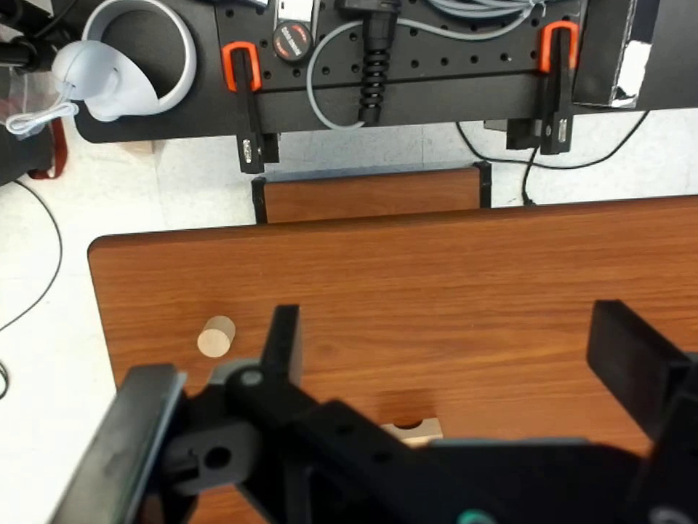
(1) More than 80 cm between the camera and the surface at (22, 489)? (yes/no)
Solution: yes
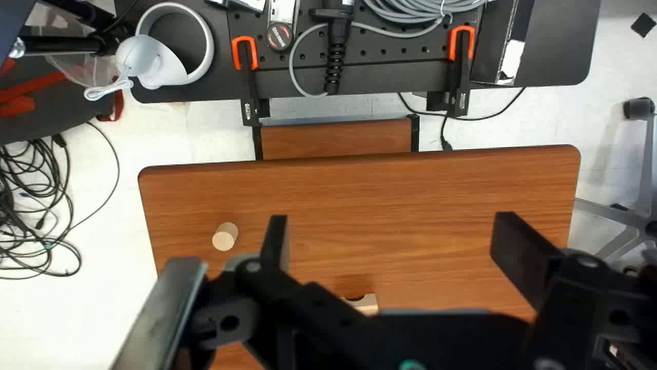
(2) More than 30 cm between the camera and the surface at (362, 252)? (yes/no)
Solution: yes
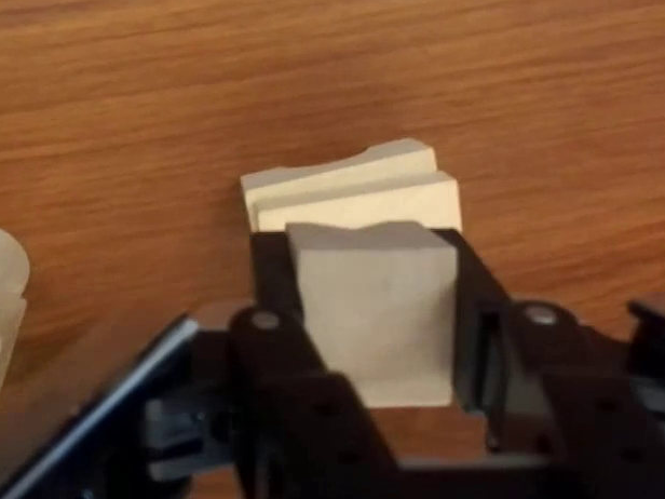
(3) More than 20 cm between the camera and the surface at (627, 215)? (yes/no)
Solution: yes
